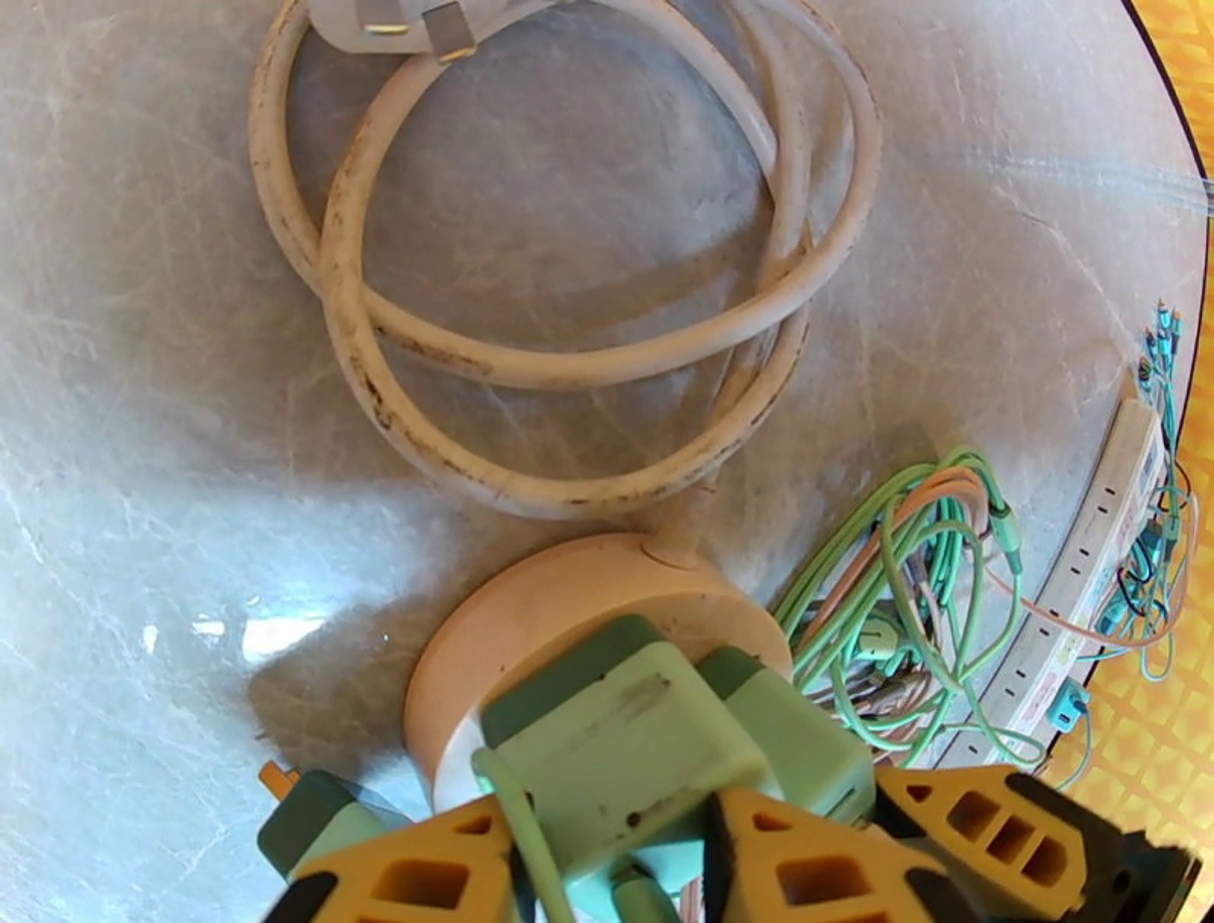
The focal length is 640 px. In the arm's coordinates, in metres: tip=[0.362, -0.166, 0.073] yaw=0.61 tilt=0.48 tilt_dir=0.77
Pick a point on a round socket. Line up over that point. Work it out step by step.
Round socket: at (515, 623)
Where the gripper would land: (625, 802)
Gap right in the image ≈ -0.001 m
Gap up in the image ≈ 0.007 m
Image right, in the arm's axes = (cos(yaw), sin(yaw)) = (cos(0.61), sin(0.61)) = (0.820, 0.573)
Image up, in the arm's axes = (-sin(yaw), cos(yaw)) = (-0.573, 0.820)
Move = gap right · image right + gap up · image up = -0.001 · (0.820, 0.573) + 0.007 · (-0.573, 0.820) = (-0.005, 0.005) m
Goal = tip + move = (0.362, -0.166) + (-0.005, 0.005) = (0.357, -0.161) m
Length of the move = √((-0.005)² + 0.005²) = 0.007 m
Lined up before the move (within 0.02 m)? 0.007 < 0.02, so yes
